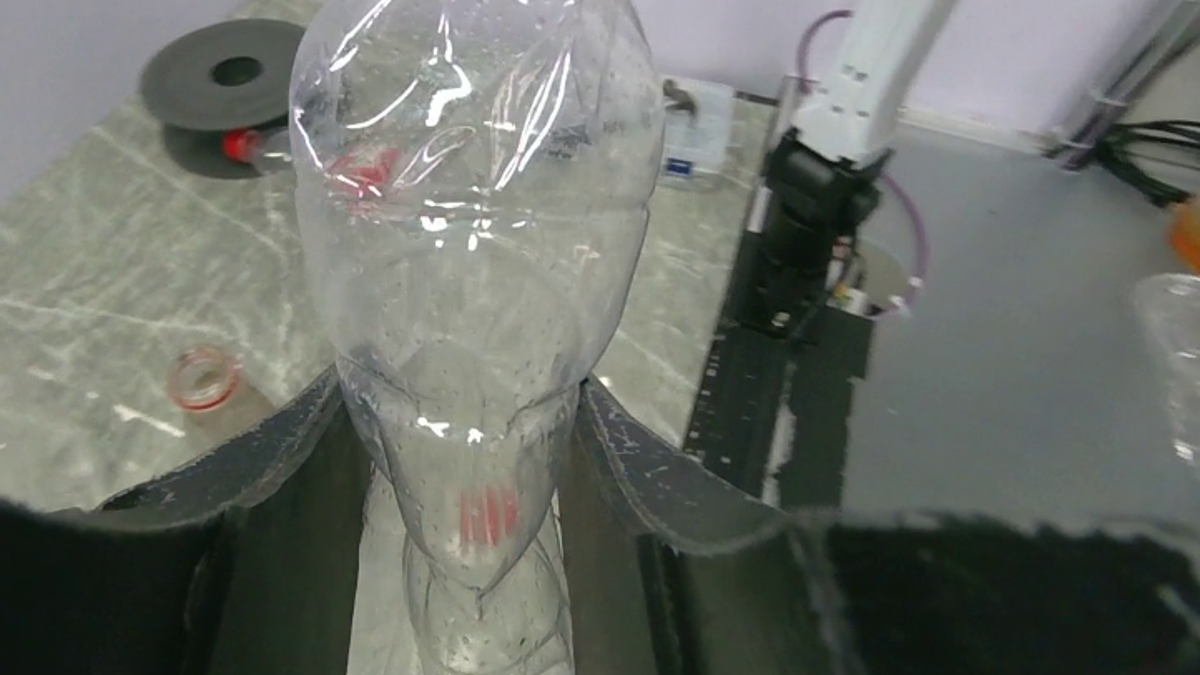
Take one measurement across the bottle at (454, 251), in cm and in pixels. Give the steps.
True span: about 4.5 cm
Endpoints: (306, 251), (637, 251)
Apparent span = 637 - 306 = 331 px
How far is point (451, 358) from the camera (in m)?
0.093
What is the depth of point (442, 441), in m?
0.097
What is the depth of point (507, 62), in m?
0.087
